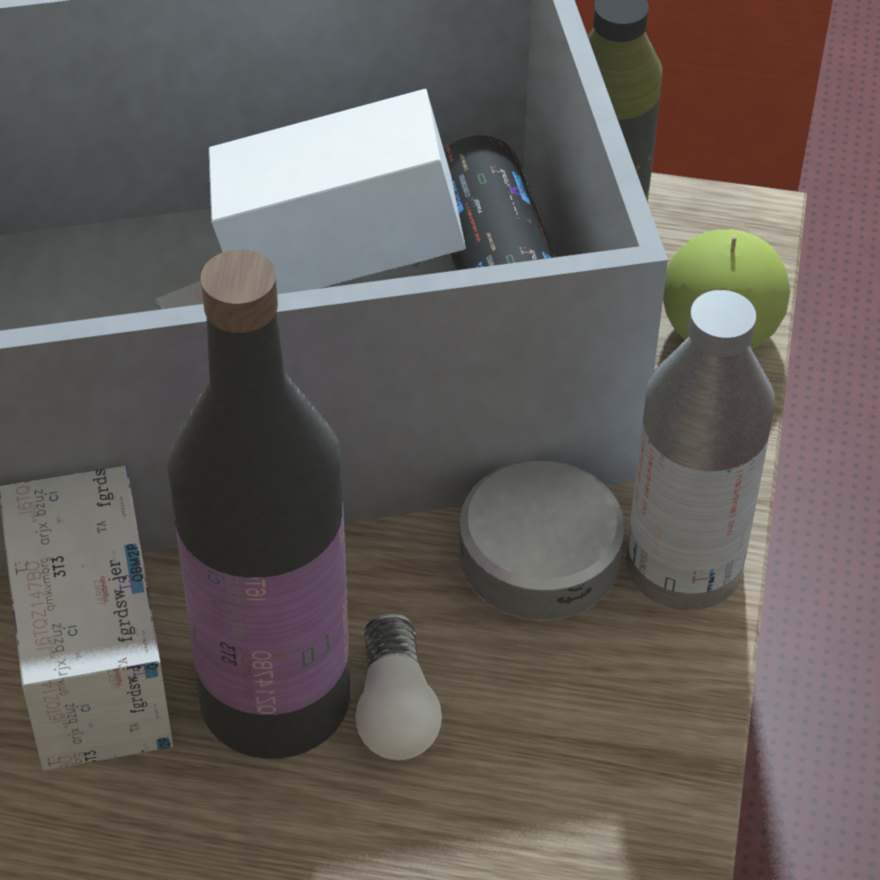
Operator: Where along the depth axis is point 520,805, counting from the camera? (Unit: inches) A rough figure will do. Say it as you would aloud.
Robot: forty-two inches
Operator: What's the distance to point 516,149 from the camera position? (Unit: inches) A rough figure will do. Say it as you would aloud.
Robot: fifty-three inches
Operator: Which of point 847,769 and point 837,286 is at the greater distance from the camera?
Robot: point 837,286
Operator: In this image, which is closer: the bottle at 260,531 or point 274,240?
Robot: the bottle at 260,531
Operator: Say the depth of the can at 540,539. (Unit: inches) A rough figure will do. Say it as you would aloud.
Robot: forty-five inches
Operator: Give me the range from the camera to the box at 84,619. (Unit: inches) A rough figure will do. Say it as you would aloud.
Robot: forty-one inches
Operator: Work out how far point 727,458 is from the camera's viewpoint. (Unit: inches) A rough figure will do. Say it as you would aloud.
Robot: forty-one inches
Operator: Any idea how far the box at 84,619 is from the can at 540,539? (Unit: inches) A rough figure will do. Say it as you would aloud.
Robot: nine inches
